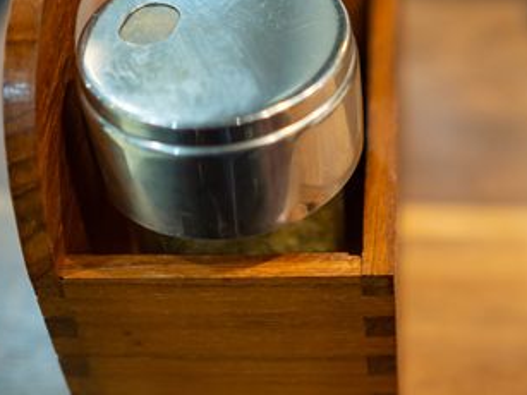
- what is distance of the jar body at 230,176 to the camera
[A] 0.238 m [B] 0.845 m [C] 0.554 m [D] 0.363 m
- D
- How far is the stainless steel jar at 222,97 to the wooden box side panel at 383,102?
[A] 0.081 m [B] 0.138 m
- A
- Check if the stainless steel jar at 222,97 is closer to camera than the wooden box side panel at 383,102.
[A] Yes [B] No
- A
